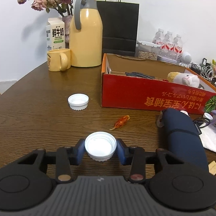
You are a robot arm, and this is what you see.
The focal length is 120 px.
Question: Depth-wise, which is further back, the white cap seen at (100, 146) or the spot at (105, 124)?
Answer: The spot at (105, 124).

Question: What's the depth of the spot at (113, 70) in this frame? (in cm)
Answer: Roughly 43.0 centimeters.

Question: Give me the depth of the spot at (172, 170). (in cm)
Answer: Roughly 6.0 centimeters.

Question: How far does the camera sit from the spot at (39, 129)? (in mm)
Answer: Roughly 186 millimeters.

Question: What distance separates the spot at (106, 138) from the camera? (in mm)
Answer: Roughly 155 millimeters.

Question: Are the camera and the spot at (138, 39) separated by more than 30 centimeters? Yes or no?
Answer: Yes.

